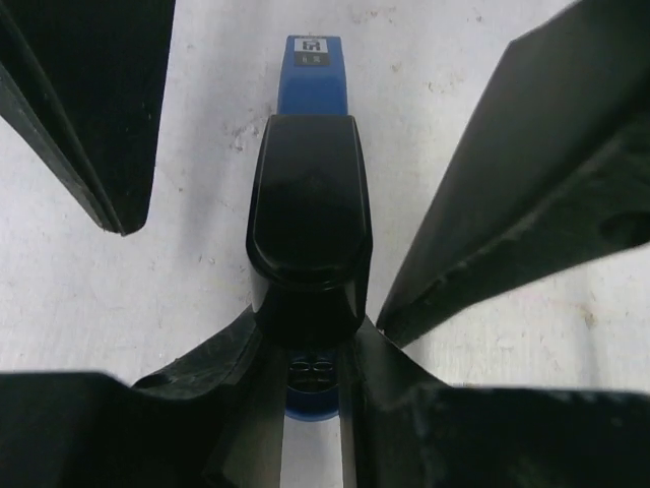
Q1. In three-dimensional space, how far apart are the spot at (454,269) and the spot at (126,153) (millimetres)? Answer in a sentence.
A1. The spot at (454,269) and the spot at (126,153) are 86mm apart.

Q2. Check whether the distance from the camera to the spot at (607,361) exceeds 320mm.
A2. No.

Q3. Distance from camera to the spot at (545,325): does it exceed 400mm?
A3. No.

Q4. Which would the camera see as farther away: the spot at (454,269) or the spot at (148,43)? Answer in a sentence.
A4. From the camera's viewpoint, the farther of the spot at (454,269) and the spot at (148,43) is the spot at (148,43).

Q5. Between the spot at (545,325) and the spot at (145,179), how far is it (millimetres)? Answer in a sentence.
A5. The Euclidean distance from the spot at (145,179) to the spot at (545,325) measures 176mm.

